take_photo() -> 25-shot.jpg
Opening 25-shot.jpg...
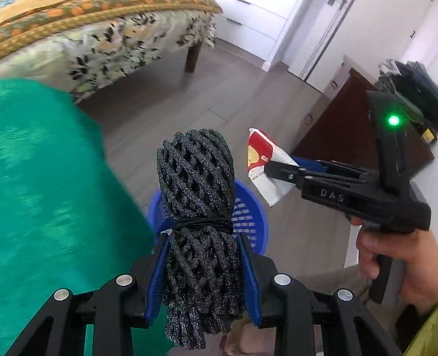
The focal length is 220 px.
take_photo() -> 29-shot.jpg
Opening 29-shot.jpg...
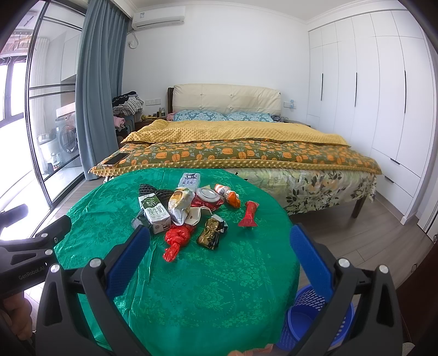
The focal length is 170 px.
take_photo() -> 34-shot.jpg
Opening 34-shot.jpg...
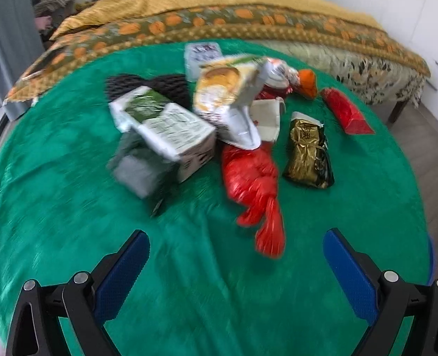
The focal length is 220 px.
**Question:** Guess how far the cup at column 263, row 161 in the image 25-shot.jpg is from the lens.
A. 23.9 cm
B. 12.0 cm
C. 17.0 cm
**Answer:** A

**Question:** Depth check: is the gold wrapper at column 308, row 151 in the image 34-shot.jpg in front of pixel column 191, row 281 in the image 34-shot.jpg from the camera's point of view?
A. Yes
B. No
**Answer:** B

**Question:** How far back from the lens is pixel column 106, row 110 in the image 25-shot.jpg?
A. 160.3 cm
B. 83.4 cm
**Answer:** B

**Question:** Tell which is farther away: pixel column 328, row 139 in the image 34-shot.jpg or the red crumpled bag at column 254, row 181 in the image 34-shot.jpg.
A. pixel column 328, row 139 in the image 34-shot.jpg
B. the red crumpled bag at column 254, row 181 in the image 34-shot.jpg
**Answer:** A

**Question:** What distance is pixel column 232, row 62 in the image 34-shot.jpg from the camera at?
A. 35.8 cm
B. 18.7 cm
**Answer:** B

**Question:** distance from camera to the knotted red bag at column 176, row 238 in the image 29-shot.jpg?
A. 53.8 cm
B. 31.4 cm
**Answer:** B

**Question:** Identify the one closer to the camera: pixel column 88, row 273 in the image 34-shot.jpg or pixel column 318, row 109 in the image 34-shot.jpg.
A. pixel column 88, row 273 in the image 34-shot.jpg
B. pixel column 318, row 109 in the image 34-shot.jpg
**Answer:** A

